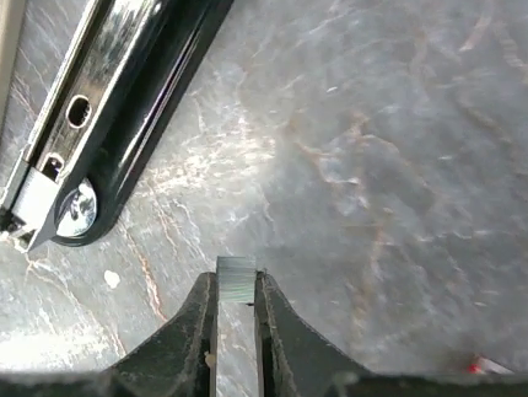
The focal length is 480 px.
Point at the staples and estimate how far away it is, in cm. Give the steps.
Position in the image: (236, 277)
Endpoints: (236, 257), (236, 302)
Apparent size = 302 − 257 = 45 px
Physical size ≈ 1.4 cm
Distance = focal length × physical size ÷ apparent size = 480 × 1.4 ÷ 45 = 14.9 cm
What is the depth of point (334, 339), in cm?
18.0
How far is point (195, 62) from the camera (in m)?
0.150
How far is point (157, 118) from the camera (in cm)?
15.7
